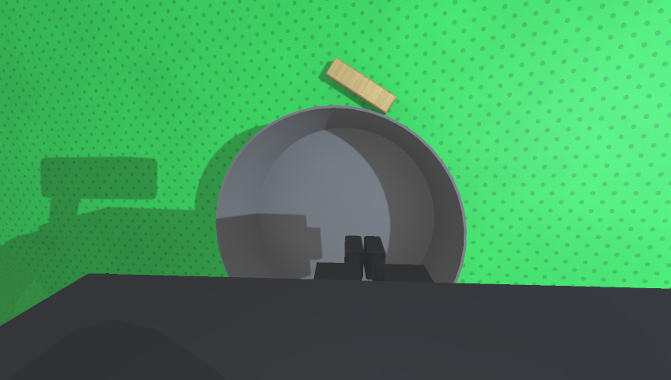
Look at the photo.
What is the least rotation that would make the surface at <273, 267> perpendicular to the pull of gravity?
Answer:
78°
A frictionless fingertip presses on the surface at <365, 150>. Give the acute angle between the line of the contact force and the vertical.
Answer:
0°
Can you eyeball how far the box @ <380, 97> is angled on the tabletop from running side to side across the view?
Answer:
33°
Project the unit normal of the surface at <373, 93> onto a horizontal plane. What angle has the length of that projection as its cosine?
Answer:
90°
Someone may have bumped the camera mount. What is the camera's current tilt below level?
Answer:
77°
